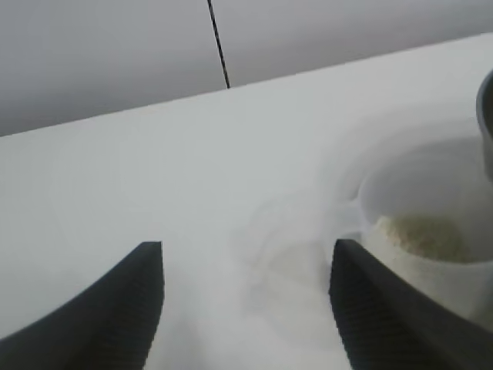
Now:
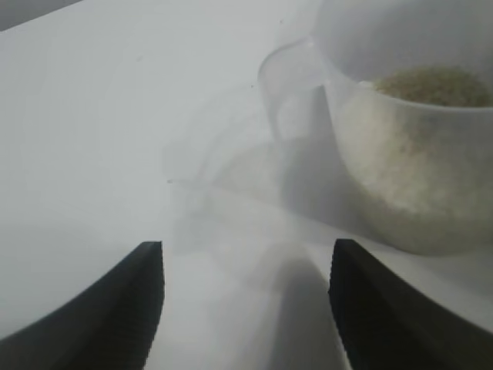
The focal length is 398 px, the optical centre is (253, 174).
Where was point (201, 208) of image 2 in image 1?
[259, 284]
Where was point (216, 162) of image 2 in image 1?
[271, 250]
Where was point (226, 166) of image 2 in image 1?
[279, 254]
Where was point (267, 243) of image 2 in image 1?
[307, 318]
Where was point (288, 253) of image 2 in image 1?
[321, 327]
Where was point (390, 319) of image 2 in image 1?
on the gripper
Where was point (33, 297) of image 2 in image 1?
hidden
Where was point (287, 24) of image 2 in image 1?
[330, 151]
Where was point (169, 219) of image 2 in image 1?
[235, 288]
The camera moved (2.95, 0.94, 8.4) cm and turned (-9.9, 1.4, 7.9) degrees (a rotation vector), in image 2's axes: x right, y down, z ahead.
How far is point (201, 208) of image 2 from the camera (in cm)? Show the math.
Match in image 1: (259, 284)
Lens distortion: small
Corrected for the turn = (259, 284) rotated by (9.9, -1.4, -7.9) degrees = (259, 212)
Parallax in x = 259 - 201 = 58 px
Pixels from centre = 259 - 253 = 6 px
Depth = (focal length · move right - pixels from centre · move ahead) / parallax = (398 · 2.95 - 6 · 8.4) / 58 = (1174.1 - 50.4) / 58 = 1123.7 / 58 = 19.4 cm
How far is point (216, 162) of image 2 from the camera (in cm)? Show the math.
Match in image 1: (271, 250)
Lens distortion: small
Corrected for the turn = (271, 250) rotated by (9.9, -1.4, -7.9) degrees = (266, 178)
Parallax in x = 266 - 216 = 50 px
Pixels from centre = 266 - 253 = 13 px
Depth = (focal length · move right - pixels from centre · move ahead) / parallax = (398 · 2.95 - 13 · 8.4) / 50 = (1174.1 - 109.2) / 50 = 1064.9 / 50 = 21.3 cm
